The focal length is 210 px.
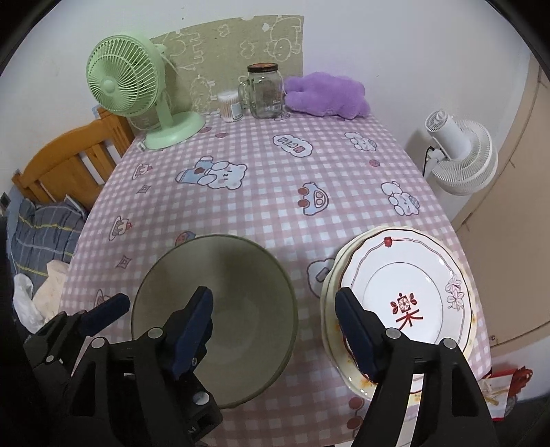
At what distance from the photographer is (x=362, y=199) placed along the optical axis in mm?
310

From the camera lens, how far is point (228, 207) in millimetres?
310

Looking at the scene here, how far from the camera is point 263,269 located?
14.7 centimetres

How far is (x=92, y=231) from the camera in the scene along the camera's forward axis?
300mm

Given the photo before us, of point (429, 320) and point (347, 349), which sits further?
point (429, 320)

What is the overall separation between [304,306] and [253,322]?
0.097 m

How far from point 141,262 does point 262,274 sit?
216mm

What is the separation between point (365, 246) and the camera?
201mm

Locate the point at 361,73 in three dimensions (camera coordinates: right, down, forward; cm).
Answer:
(25.5, -46.8, 43.6)

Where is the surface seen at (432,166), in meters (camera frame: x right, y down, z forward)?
(0.528, -0.229, 0.528)

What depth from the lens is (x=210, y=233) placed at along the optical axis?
0.937 ft

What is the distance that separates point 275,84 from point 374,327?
505 millimetres

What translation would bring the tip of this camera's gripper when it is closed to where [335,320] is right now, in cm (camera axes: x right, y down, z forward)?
(5.5, 3.9, 4.4)

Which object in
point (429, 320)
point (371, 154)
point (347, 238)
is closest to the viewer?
point (429, 320)

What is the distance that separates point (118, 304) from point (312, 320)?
19.4 cm

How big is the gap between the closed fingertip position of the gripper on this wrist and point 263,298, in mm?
19

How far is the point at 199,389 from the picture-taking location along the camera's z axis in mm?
64

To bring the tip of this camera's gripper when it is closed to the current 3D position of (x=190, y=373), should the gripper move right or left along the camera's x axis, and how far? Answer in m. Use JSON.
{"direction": "left", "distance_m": 0.036}

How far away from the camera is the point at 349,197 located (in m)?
0.313

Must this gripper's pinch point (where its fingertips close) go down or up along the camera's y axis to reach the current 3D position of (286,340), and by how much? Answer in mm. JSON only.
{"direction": "down", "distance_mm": 29}

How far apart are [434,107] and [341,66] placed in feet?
1.300

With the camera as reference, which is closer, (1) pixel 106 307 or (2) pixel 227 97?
(1) pixel 106 307

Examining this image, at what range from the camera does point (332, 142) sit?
39.7 centimetres

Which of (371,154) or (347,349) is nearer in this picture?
(347,349)

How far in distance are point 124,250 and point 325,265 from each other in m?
0.300

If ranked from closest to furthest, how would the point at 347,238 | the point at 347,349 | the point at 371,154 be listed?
the point at 347,349
the point at 347,238
the point at 371,154

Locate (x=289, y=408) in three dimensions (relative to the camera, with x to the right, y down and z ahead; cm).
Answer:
(1.7, 17.6, 16.3)
